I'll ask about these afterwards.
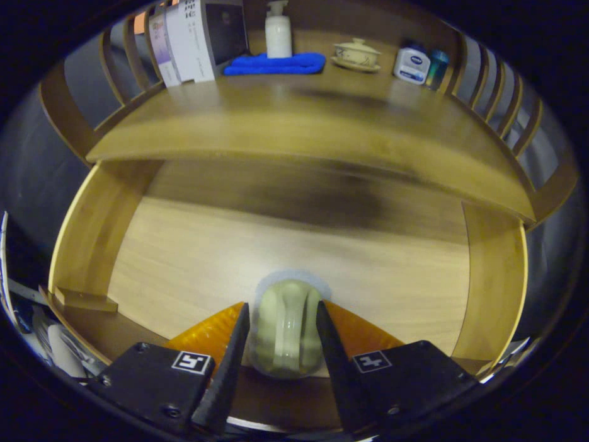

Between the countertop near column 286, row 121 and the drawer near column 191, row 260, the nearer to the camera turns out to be the countertop.
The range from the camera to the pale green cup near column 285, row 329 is 125 mm.
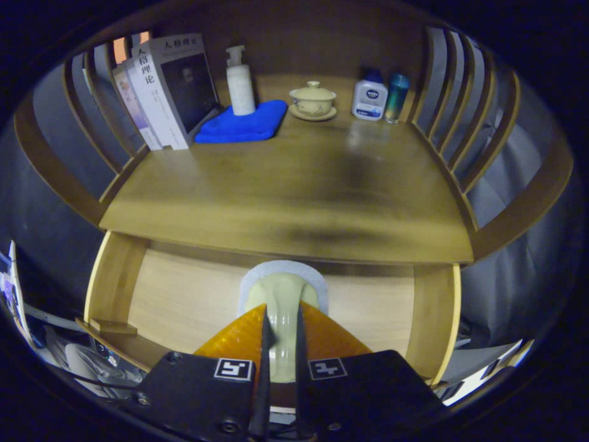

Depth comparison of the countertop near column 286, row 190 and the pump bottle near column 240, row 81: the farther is the pump bottle.
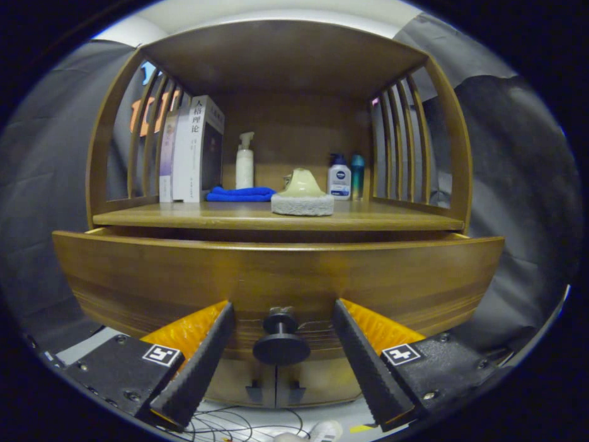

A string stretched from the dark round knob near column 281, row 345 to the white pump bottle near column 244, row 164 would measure 459 mm.
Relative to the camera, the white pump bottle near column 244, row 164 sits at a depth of 471 mm.
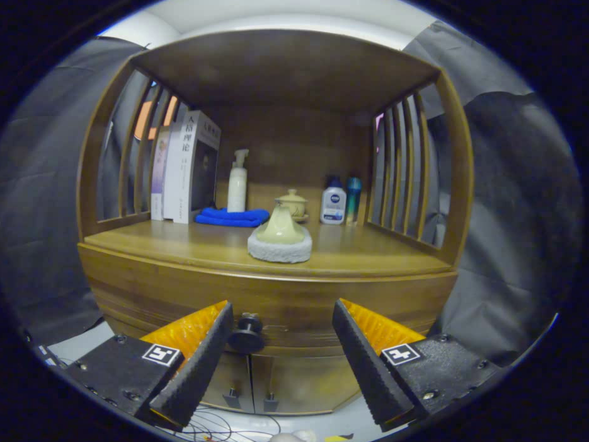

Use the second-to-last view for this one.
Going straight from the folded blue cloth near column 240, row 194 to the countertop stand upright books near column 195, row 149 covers 143 mm.
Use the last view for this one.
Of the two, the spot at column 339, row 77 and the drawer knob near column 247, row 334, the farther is the spot at column 339, row 77.
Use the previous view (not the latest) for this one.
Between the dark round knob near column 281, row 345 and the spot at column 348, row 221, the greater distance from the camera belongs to the spot at column 348, row 221.
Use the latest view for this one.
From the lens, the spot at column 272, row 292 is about 184 mm away.
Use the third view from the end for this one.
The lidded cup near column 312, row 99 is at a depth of 274 mm.
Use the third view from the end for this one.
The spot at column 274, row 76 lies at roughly 292 mm from the camera.
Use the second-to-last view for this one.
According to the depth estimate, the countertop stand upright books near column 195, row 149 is 344 mm from the camera.
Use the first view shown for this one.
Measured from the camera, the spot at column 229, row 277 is 194 mm away.
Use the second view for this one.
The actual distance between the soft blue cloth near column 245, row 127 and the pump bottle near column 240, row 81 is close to 120 mm.
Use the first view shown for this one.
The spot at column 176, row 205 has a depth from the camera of 237 mm.
